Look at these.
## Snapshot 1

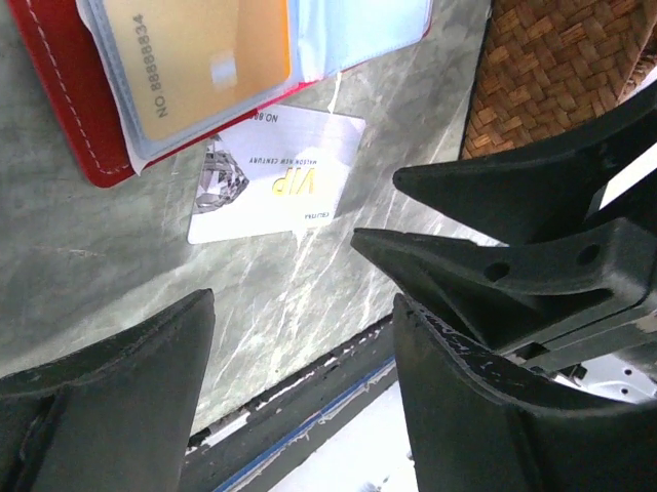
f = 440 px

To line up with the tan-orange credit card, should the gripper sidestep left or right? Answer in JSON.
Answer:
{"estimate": "left"}
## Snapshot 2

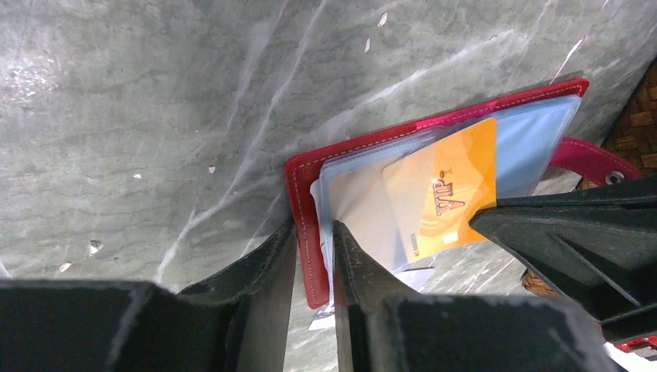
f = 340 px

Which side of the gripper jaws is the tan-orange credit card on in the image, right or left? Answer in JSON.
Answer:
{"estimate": "right"}
